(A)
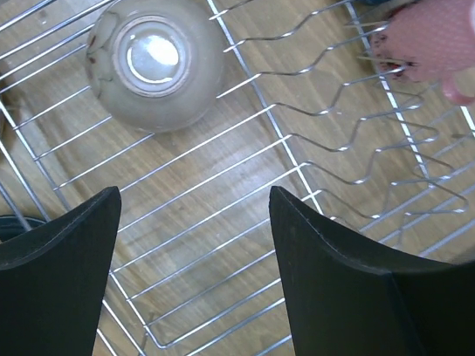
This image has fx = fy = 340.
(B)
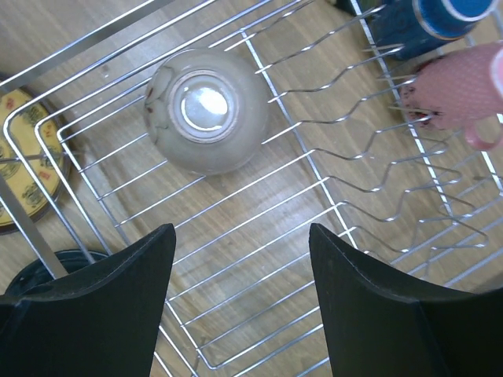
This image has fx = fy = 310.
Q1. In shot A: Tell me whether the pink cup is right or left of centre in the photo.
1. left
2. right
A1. 2

